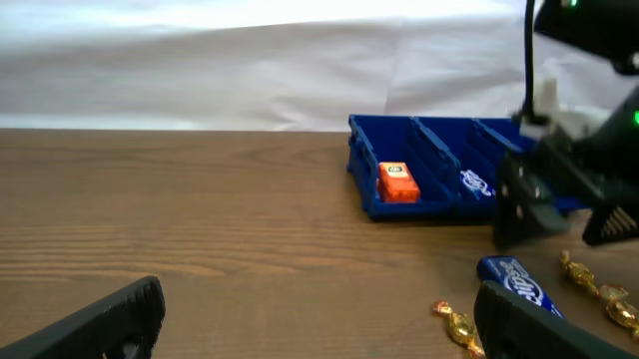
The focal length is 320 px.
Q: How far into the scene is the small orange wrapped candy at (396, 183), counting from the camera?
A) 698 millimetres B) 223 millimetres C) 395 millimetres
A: C
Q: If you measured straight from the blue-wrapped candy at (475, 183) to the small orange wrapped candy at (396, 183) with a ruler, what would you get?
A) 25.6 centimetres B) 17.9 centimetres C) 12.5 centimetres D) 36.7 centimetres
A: C
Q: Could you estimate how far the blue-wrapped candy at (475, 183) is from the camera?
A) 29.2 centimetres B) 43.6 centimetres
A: B
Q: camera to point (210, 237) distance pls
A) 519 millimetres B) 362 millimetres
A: B
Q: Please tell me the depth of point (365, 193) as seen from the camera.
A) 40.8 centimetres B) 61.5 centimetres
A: A
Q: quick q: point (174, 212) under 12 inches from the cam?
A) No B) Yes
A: A
